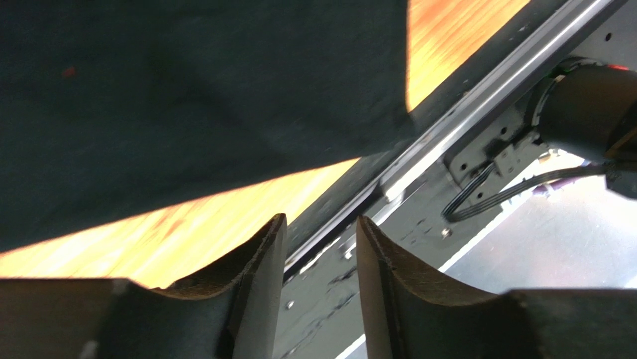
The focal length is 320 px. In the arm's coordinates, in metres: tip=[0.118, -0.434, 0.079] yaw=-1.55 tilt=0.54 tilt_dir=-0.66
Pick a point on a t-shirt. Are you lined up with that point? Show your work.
T-shirt: at (187, 97)
Going straight down, the gripper lands at: (284, 167)
Error right in the image: about -0.050 m
Error up in the image: about 0.048 m
Image right, in the arm's axes = (cos(yaw), sin(yaw)) = (cos(-1.55), sin(-1.55)) = (0.021, -1.000)
Image up, in the arm's axes = (-sin(yaw), cos(yaw)) = (1.000, 0.021)
Move = error right * image right + error up * image up = -0.050 * (0.021, -1.000) + 0.048 * (1.000, 0.021) = (0.047, 0.051) m
Goal = tip + move = (0.118, -0.434) + (0.047, 0.051) = (0.165, -0.383) m
Distance to move = sqrt(0.047^2 + 0.051^2) = 0.069 m
Lined up (within 0.02 m)? 0.069 >= 0.02, so no
